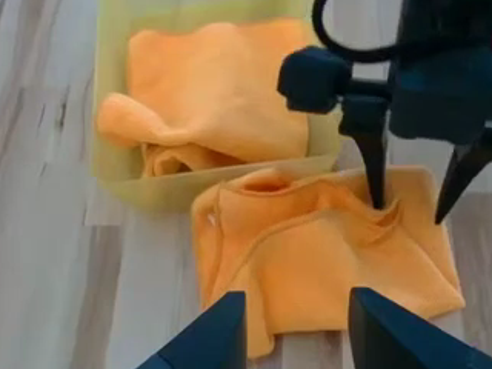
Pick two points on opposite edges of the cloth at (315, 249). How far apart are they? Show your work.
True size ≈ 17.8 cm
Edge pixels: (198, 277), (433, 223)
Size in the image = √((433 - 198)² + (277 - 223)²) = 241 px
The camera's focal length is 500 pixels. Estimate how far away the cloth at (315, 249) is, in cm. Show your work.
Distance = focal length × true size / size in the image = 500 × 17.8 / 241 = 36.9 cm
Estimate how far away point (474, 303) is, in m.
0.364
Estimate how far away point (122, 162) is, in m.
0.393
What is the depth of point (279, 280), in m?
0.352
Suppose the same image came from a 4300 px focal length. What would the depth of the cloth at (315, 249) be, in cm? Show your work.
Distance = focal length × true size / size in the image = 4300 × 17.8 / 241 = 317.6 cm
